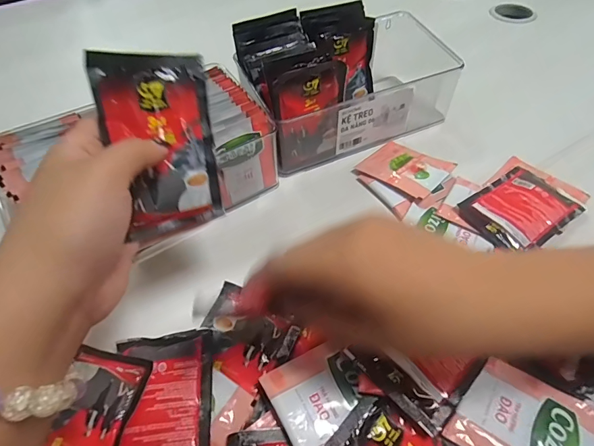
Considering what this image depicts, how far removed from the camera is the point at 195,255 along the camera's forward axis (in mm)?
332

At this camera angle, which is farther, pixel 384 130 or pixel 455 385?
pixel 384 130

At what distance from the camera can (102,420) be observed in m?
0.226

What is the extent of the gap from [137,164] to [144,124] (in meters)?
0.040

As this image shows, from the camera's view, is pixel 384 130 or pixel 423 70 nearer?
pixel 384 130

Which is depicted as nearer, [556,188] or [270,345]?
[270,345]

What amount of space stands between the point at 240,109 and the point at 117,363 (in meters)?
0.213

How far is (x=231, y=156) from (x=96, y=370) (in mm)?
181

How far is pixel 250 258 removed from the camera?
0.334 m

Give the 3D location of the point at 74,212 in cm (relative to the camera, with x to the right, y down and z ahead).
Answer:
(-9.4, -0.4, 16.2)

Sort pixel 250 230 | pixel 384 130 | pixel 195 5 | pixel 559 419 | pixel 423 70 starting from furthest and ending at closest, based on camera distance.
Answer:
1. pixel 195 5
2. pixel 423 70
3. pixel 384 130
4. pixel 250 230
5. pixel 559 419

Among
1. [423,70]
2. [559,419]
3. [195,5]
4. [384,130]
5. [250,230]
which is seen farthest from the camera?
[195,5]

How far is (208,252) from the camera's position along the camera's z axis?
334mm

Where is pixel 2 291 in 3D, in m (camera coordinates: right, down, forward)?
(-0.115, 0.027, 0.150)

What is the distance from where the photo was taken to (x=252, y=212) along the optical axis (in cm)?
34.8

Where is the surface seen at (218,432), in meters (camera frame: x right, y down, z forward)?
(-0.046, 0.123, 0.225)

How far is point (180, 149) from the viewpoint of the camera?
0.768 feet

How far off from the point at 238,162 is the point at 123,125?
118 millimetres

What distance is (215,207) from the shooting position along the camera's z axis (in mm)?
259

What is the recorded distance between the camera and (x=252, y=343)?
262 millimetres

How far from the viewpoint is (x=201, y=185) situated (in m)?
0.246

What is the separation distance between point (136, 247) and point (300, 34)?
259mm

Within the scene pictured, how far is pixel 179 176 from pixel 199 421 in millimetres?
147
